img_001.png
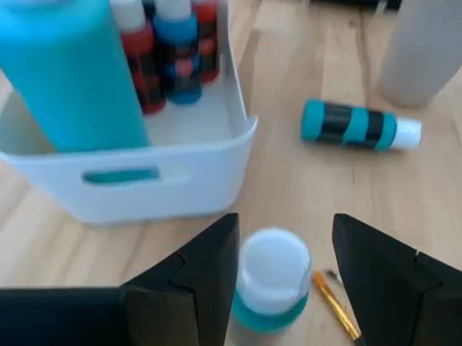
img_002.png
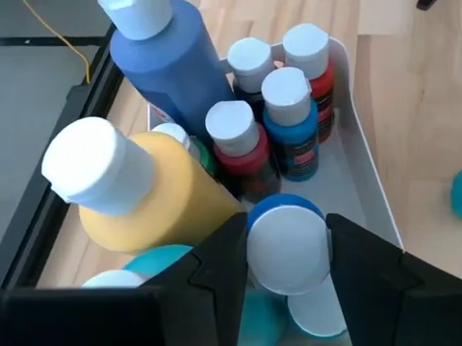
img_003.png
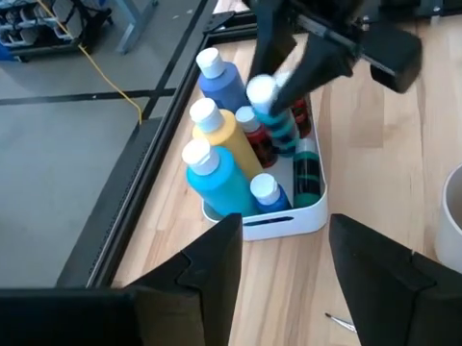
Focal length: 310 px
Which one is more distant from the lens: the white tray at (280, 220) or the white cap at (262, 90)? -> the white tray
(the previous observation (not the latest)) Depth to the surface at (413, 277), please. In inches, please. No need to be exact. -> 2 inches
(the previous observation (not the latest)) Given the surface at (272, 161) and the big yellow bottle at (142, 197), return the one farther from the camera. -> the surface at (272, 161)
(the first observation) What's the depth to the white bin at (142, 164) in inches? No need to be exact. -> 6 inches
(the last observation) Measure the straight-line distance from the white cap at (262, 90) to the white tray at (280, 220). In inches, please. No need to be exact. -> 6 inches
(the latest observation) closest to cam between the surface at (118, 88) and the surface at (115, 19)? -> the surface at (118, 88)
